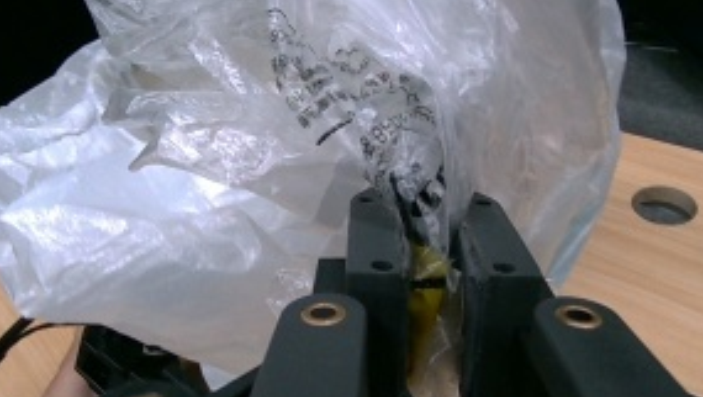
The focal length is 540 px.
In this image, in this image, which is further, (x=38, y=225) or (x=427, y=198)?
(x=38, y=225)

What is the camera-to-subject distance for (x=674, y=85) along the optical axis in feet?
5.25

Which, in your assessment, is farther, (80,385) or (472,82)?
(80,385)

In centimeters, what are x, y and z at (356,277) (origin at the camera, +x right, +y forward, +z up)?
(0.1, 7.9, -1.2)

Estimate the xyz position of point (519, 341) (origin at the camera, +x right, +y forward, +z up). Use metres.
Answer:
(0.025, 0.077, -0.021)

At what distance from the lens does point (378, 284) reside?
0.08 meters

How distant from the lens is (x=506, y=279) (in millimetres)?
76

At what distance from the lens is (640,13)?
168.9 cm

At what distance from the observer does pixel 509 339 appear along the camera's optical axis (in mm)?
78

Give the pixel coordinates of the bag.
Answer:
[324, 114]

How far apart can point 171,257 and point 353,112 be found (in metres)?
0.06

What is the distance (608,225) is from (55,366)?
0.46m

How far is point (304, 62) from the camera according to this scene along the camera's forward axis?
112mm

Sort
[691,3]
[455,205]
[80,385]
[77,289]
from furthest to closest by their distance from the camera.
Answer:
[691,3]
[80,385]
[77,289]
[455,205]

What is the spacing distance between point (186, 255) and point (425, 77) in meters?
0.07

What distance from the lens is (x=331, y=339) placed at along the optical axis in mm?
67

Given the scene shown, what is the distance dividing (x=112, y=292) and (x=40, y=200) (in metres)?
0.04

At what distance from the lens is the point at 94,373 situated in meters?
0.31
